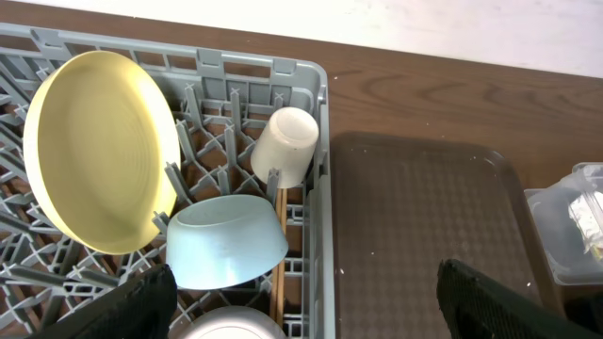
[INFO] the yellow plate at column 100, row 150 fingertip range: 0.268 m
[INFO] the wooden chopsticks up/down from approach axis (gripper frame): down by 0.191 m
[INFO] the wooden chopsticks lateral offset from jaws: left by 0.027 m
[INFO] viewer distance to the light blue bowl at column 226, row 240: 0.252 m
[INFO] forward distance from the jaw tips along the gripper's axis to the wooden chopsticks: 0.172 m
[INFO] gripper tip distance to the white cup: 0.242 m
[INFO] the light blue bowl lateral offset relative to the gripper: left by 0.062 m
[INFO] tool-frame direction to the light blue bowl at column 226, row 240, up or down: down
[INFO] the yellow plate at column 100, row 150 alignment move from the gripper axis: left by 0.187 m, down by 0.035 m
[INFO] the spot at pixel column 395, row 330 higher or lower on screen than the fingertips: lower
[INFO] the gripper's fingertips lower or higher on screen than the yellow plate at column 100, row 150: lower
